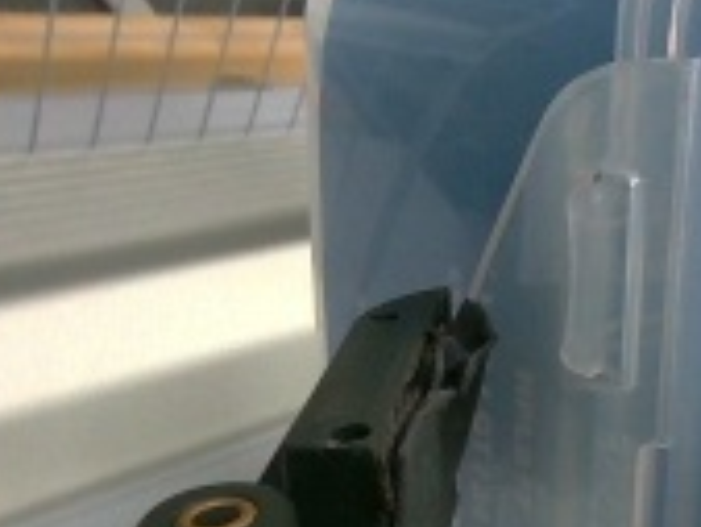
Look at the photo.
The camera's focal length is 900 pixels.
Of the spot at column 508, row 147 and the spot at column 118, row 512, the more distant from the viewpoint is the spot at column 118, row 512.
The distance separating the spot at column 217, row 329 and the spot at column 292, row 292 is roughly 4.1 cm.
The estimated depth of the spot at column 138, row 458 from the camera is 31.5 cm.
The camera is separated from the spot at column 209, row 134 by 45.8 cm.
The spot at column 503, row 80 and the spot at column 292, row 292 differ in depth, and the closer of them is the spot at column 503, row 80.
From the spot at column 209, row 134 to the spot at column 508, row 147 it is 35.6 cm.
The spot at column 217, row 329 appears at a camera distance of 36.6 cm.
